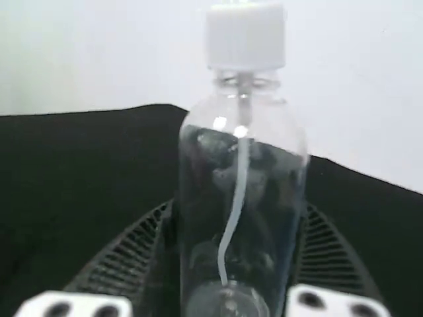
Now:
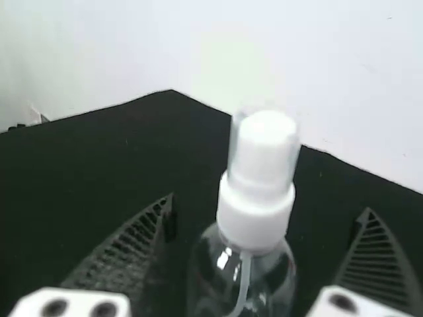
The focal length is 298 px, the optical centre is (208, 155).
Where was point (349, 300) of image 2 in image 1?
on the gripper
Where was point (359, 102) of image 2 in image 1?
[359, 105]
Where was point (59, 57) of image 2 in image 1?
[54, 71]
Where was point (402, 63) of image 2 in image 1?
[402, 64]
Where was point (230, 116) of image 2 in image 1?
hidden
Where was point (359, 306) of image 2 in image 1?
on the gripper
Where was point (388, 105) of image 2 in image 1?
[389, 107]
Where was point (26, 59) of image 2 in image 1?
[19, 74]
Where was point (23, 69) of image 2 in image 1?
[14, 85]
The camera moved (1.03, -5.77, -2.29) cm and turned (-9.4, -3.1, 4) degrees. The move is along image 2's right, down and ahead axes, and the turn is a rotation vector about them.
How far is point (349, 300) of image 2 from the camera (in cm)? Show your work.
Same point in image 1: it moves with the camera, so can't triangulate
Depth ≈ 7.3 cm
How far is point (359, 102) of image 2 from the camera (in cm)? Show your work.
Same point in image 1: (359, 105)
Lens distortion: small
With the camera's turn undone = (359, 105) rotated by (9.4, 3.1, -4) degrees = (382, 38)
Disparity in y = 38 - 102 = -64 px
Pixels from centre = 38 - 155 = -117 px
Depth = (focal length × move down - pixels from centre × move ahead) / disparity = (298 × (-5.77) - (-117) × (-2.29)) / (-64) = (-1719.46 - 267.93) / (-64) = -1987.39 / (-64) = 31.1 cm
